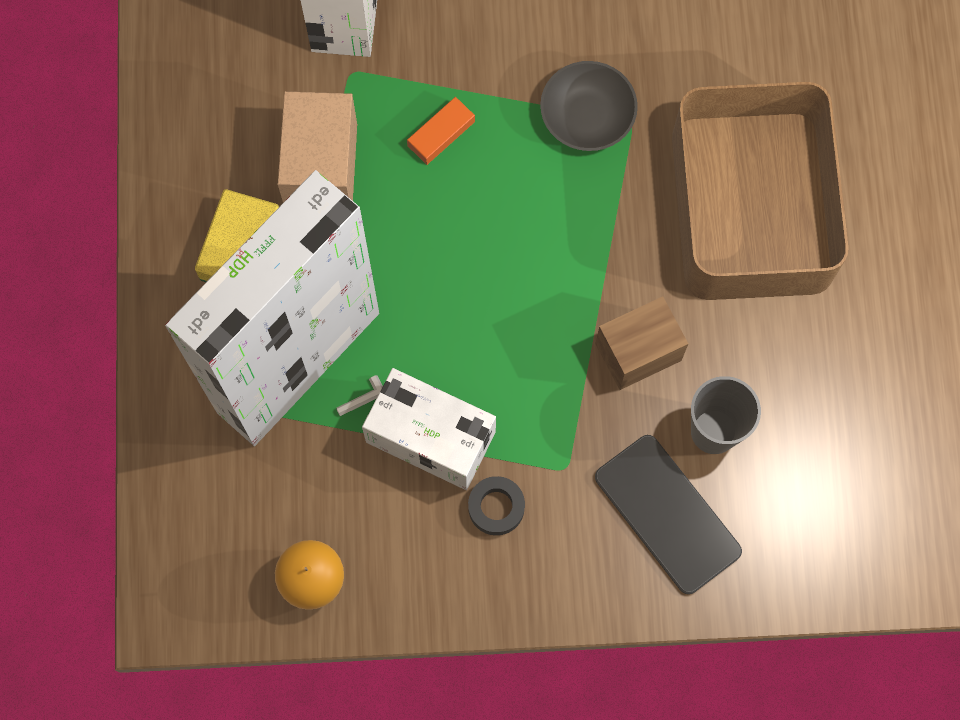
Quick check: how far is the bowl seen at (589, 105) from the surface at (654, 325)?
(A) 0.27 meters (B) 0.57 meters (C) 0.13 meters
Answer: A
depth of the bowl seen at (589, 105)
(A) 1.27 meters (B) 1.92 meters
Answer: B
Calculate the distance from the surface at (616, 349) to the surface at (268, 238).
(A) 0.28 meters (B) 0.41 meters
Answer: B
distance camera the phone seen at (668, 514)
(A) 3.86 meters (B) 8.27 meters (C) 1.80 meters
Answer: C
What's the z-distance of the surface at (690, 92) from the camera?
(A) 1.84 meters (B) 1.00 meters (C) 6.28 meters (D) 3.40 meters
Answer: A
